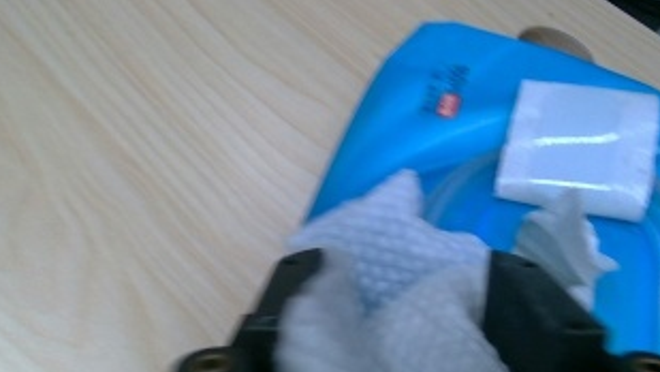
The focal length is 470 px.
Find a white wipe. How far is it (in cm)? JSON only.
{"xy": [584, 131], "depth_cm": 13.4}
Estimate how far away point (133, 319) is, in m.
0.158
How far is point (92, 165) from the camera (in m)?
0.184
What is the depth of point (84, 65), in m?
0.207
